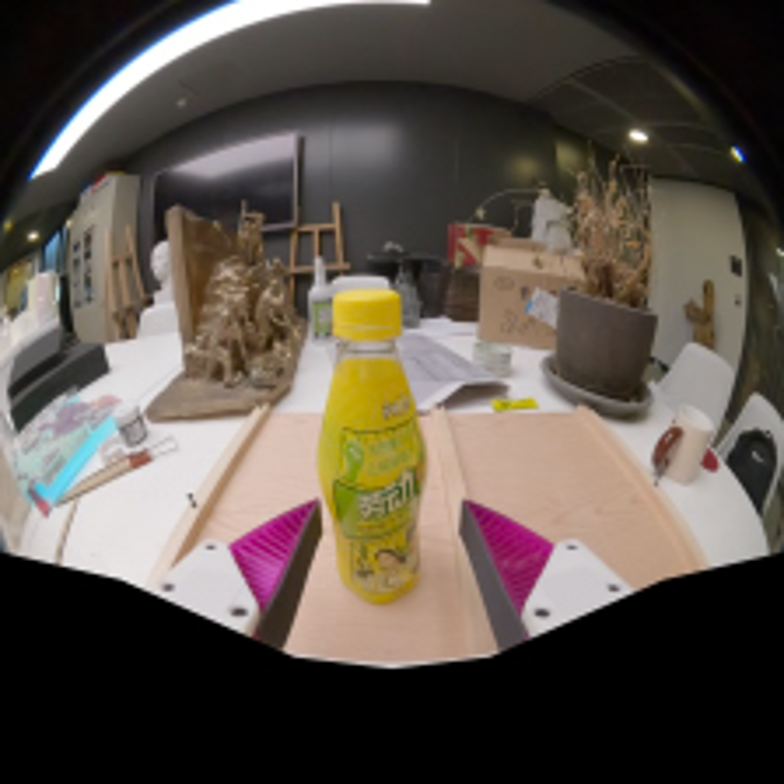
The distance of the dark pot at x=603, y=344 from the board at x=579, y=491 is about 277 mm.
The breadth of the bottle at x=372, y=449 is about 51 mm.
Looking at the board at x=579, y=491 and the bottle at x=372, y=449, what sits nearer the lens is the bottle.
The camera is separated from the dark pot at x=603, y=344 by 434 mm.
